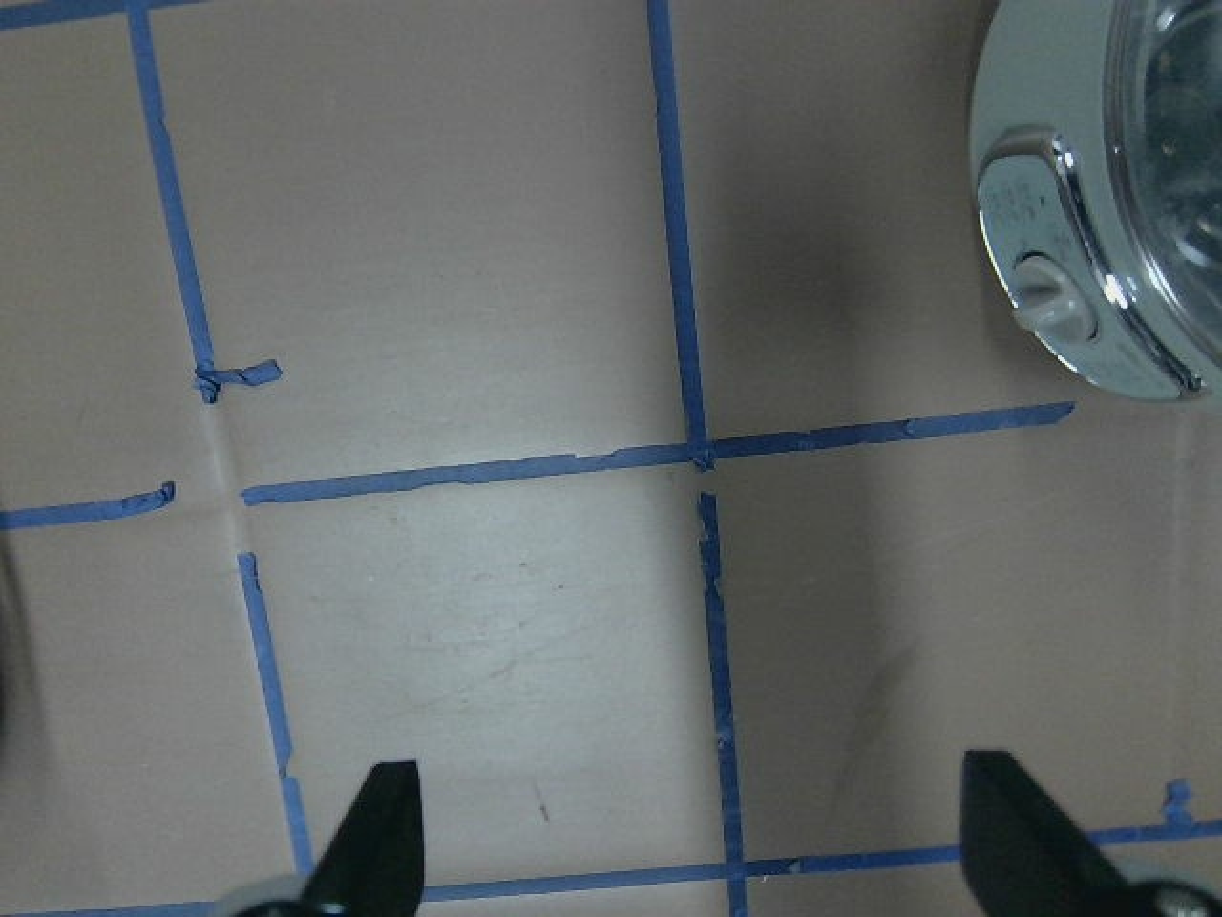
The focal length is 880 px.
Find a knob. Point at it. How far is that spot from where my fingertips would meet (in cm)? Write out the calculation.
Where the fingertips would meet: at (684, 778), depth: about 16.0 cm
Knob: at (1054, 310), depth: about 34.2 cm
Forward = object depth - fingertip depth = 34.2 - 16.0 = 18.2 cm
Right of the fingertips: about 15.7 cm
Down from the fingertips: about -11.5 cm
Total distance = sqrt(forward^2 + right^2 + down^2) = sqrt(18.2^2 + 15.7^2 + (-11.5)^2) = 26.6 cm
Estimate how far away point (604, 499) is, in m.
0.448
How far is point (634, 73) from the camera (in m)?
0.406
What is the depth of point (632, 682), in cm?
46.8
